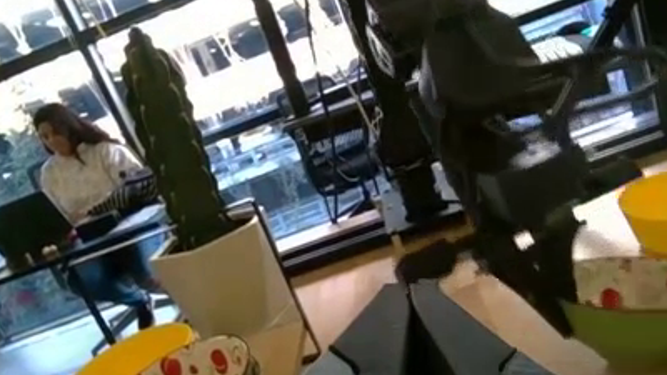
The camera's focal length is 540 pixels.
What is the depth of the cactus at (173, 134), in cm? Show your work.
Actual size ≈ 6.7 cm
Edges: (142, 146), (197, 126)
Size in the image = √((197 − 142)² + (146 − 126)²) = 59 px
Depth = focal length × actual size ÷ size in the image = 540 × 6.7 ÷ 59 = 61.3 cm
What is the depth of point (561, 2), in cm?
318.7
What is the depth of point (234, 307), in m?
0.573
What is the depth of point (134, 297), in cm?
274.2
